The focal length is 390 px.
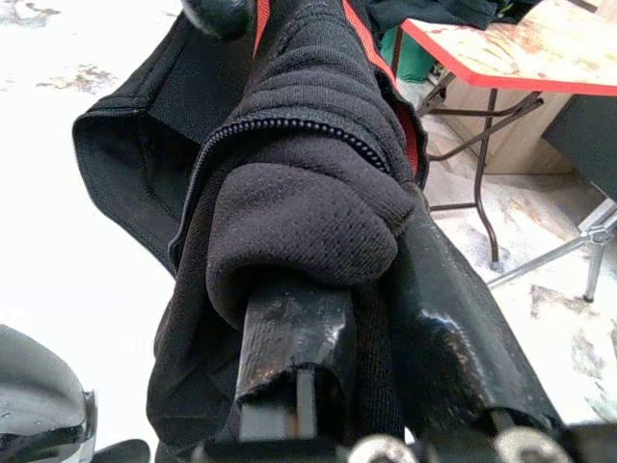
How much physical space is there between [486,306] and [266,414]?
0.131ft

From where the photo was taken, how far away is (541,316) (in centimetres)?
105.7

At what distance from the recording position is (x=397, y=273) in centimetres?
6.0

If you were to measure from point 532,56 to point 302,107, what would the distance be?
2.616 feet

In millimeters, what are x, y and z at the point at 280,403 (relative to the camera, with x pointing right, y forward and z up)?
(-5, 65, -29)

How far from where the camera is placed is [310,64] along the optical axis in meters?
0.089

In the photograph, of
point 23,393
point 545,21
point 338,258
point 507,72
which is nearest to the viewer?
point 338,258

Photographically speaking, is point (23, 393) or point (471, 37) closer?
point (23, 393)

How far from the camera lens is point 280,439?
6.1cm

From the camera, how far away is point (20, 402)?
0.960 ft

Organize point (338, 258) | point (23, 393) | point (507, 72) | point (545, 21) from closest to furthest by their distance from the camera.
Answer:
point (338, 258) < point (23, 393) < point (507, 72) < point (545, 21)

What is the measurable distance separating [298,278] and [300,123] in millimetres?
26

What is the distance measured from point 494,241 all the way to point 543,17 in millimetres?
596

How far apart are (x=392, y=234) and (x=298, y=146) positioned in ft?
0.070

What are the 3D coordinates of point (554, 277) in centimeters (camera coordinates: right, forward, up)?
(75.0, 118.4, -15.4)

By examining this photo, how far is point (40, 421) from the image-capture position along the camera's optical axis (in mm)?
318

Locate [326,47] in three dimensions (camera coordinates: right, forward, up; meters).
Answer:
(0.004, 0.093, 0.043)

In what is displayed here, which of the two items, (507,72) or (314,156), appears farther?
(507,72)

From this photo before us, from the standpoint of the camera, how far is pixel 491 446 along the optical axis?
58mm

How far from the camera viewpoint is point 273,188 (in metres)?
0.060

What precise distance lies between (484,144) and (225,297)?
1.168 meters

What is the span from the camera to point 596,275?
1.012m

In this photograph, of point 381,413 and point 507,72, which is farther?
point 507,72
